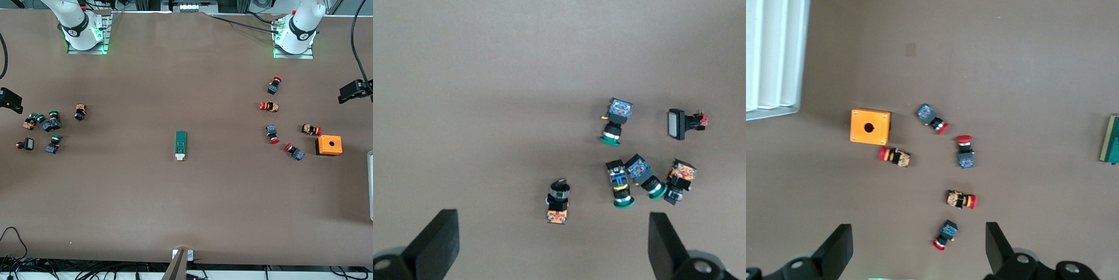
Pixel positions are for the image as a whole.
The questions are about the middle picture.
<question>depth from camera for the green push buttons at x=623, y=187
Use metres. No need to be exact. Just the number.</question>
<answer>0.55</answer>
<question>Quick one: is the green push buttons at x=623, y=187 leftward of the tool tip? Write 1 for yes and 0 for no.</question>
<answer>0</answer>
